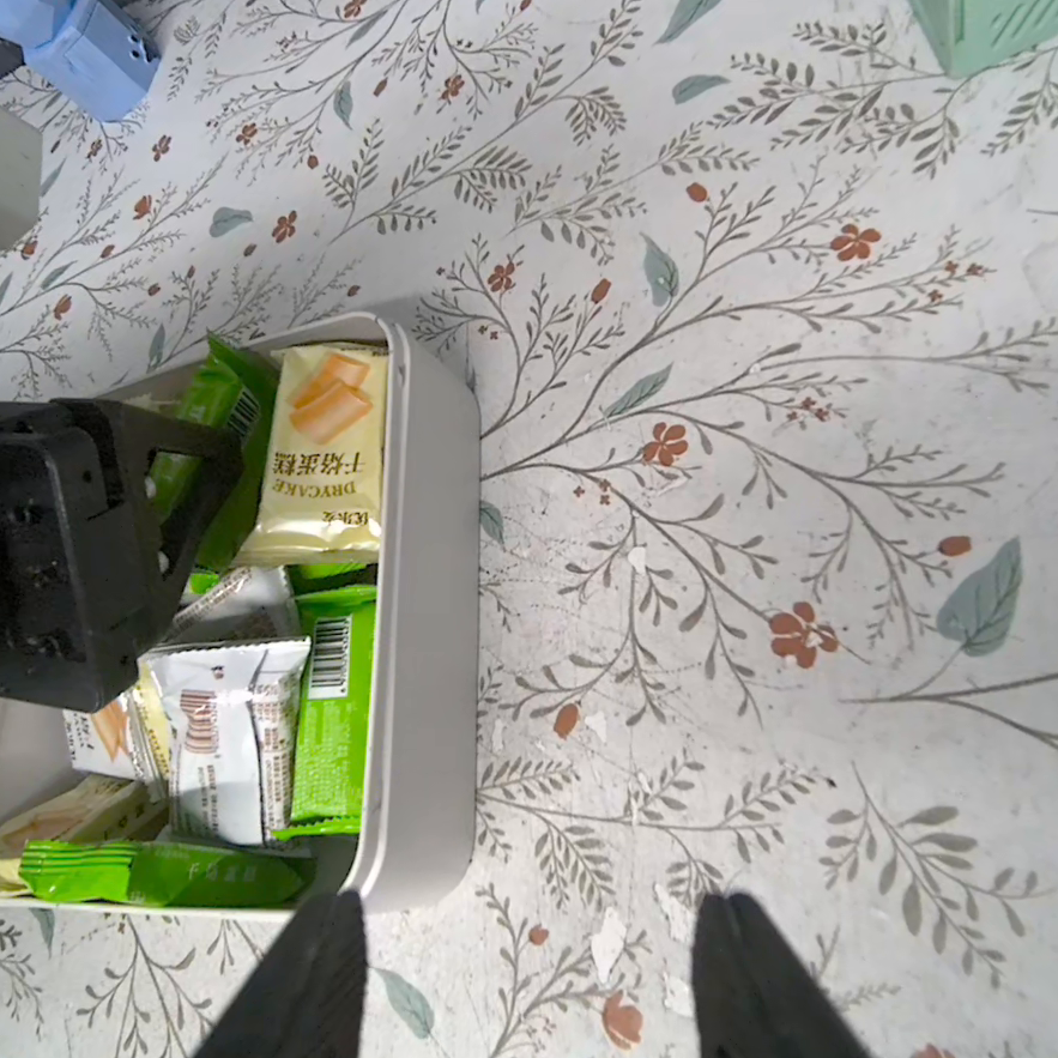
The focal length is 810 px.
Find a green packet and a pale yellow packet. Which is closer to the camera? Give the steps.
Green packet: at (167, 875), depth ≈ 24.6 cm
Pale yellow packet: at (319, 491), depth ≈ 27.5 cm
Comparison: 24.6 < 27.5
Closer: green packet
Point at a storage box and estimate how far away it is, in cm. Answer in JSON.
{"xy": [406, 856], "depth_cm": 23.6}
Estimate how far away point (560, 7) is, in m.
0.39
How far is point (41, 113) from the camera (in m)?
0.60
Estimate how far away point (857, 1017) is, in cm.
20.9
